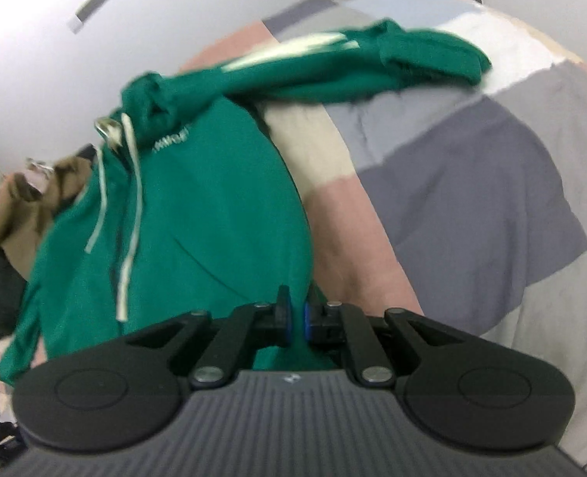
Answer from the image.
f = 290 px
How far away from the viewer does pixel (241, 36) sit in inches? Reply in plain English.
Pixel (241, 36) is at a depth of 21.1 inches.
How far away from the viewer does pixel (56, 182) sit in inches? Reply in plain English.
Pixel (56, 182) is at a depth of 23.4 inches.
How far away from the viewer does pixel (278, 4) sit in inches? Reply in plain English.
Pixel (278, 4) is at a depth of 39.4 inches.
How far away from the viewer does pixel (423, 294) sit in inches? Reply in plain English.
Pixel (423, 294) is at a depth of 6.9 inches.
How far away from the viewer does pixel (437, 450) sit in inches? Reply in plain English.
Pixel (437, 450) is at a depth of 1.4 inches.
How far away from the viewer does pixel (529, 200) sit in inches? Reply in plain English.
Pixel (529, 200) is at a depth of 6.4 inches.
